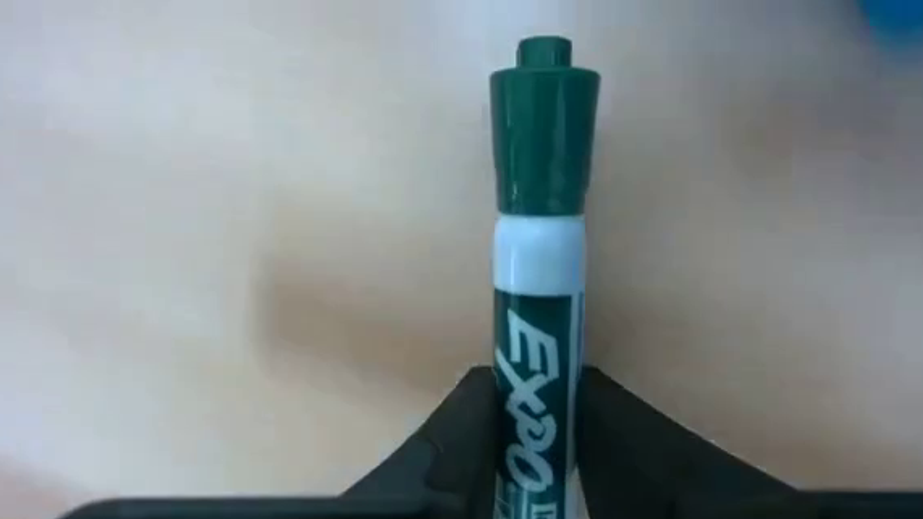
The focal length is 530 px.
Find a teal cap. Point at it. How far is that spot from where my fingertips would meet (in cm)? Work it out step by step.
Where the fingertips would meet: pixel (534, 384), depth ≈ 10.9 cm
Teal cap: pixel (543, 91), depth ≈ 8.3 cm
Forward = object depth - fingertip depth = 8.3 - 10.9 = -2.6 cm
Right of the fingertips ≈ -0.1 cm
Down from the fingertips ≈ -5.1 cm
Straight-line distance = √(forward² + right² + down²) = √((-2.6)² + (-0.1)² + (-5.1)²) = 5.7 cm
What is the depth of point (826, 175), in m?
0.11
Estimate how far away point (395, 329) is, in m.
0.12
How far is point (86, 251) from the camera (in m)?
0.13
